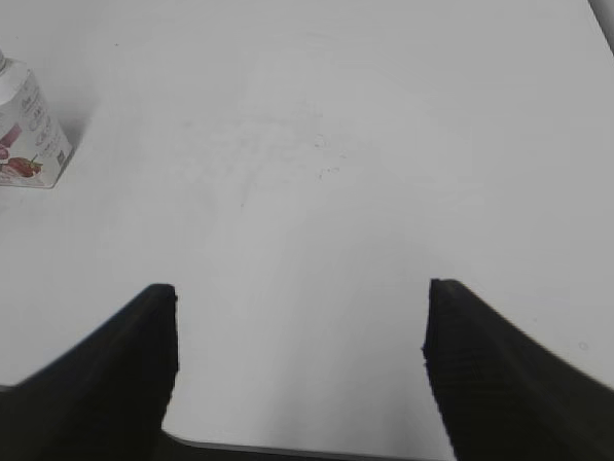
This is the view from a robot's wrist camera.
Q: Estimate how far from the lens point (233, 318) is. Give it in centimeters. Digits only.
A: 37.3
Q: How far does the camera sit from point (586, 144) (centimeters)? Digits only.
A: 47.0
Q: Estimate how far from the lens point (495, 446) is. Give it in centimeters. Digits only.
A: 8.7
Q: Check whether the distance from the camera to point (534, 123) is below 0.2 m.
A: No
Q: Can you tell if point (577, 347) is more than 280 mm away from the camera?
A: Yes
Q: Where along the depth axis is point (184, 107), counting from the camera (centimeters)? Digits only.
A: 50.5
